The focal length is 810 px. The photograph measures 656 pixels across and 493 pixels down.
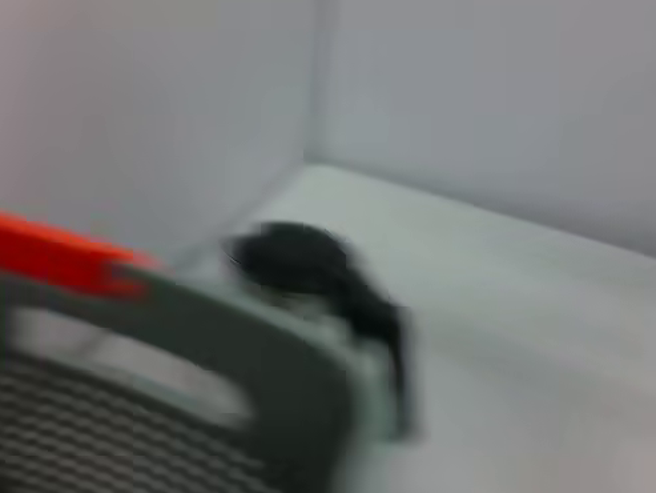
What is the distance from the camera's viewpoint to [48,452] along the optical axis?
1.285 feet

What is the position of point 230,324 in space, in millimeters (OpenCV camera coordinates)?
(-38, 31, 316)

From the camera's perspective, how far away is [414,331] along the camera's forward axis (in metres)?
0.658

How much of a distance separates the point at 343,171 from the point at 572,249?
255 mm

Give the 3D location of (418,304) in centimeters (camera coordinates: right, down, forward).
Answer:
(7.7, 5.0, 69.3)

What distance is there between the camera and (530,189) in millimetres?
851

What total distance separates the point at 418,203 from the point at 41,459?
0.543 m

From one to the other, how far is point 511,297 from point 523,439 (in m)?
0.181

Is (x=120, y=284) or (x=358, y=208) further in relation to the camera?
(x=358, y=208)

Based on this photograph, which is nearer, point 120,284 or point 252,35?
point 120,284

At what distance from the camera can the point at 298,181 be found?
86.6 cm

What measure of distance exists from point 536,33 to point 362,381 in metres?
0.580

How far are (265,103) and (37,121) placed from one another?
32.4 centimetres

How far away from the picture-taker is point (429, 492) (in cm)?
51.0

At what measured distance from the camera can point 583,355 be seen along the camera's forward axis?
66.4 centimetres

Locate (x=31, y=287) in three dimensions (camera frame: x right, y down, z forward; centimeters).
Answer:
(-12.8, 1.8, 34.7)

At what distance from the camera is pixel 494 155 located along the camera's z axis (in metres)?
0.845

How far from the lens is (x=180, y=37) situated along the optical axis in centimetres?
60.7

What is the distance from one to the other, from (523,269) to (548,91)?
17.6 centimetres

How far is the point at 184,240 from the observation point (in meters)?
0.700

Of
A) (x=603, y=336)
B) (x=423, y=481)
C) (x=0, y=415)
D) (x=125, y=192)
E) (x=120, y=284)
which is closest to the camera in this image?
(x=120, y=284)

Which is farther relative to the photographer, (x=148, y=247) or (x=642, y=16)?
(x=642, y=16)

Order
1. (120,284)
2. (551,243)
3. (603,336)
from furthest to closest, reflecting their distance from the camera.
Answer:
(551,243) → (603,336) → (120,284)
